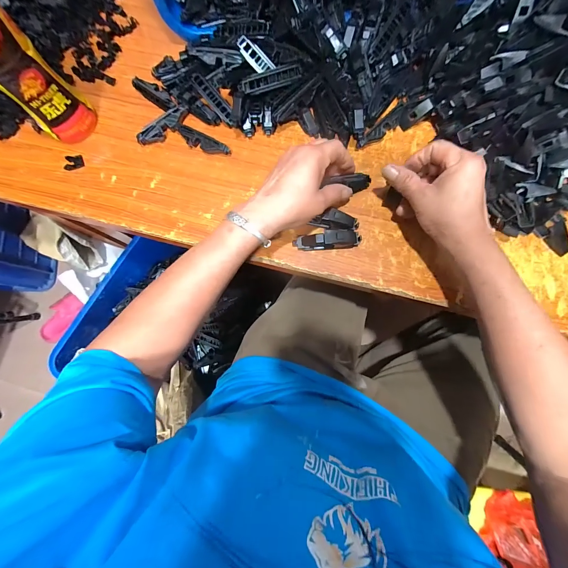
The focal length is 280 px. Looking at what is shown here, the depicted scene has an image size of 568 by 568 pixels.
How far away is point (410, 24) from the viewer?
356 mm

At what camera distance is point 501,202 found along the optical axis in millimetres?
324

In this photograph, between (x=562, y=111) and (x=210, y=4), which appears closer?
(x=562, y=111)

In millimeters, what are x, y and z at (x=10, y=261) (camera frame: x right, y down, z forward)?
(-888, -72, 900)

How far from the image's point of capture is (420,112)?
35.2 cm

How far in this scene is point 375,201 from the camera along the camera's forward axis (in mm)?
357

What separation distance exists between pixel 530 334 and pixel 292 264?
24.0cm

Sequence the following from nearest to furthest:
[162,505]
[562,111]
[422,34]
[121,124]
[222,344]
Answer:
[162,505] < [562,111] < [422,34] < [121,124] < [222,344]

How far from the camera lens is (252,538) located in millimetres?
184

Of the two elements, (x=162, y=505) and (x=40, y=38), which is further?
(x=40, y=38)

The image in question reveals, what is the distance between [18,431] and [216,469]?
0.14 m

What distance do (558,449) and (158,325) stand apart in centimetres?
36.3

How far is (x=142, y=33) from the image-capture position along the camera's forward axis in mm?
416

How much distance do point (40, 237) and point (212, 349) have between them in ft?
2.19

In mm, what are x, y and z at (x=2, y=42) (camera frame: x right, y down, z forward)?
(-277, -237, 273)

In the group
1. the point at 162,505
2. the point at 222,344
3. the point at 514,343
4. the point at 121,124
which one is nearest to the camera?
the point at 162,505

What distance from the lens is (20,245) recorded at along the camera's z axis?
0.90 metres

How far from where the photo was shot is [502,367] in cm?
25.7

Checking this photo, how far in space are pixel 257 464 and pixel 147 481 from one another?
82mm

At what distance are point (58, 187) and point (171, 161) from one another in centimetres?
15.9

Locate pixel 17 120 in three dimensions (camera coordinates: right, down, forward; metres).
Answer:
(-0.380, -0.234, 0.397)

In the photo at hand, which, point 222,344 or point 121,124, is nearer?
point 121,124

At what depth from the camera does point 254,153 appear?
1.245ft
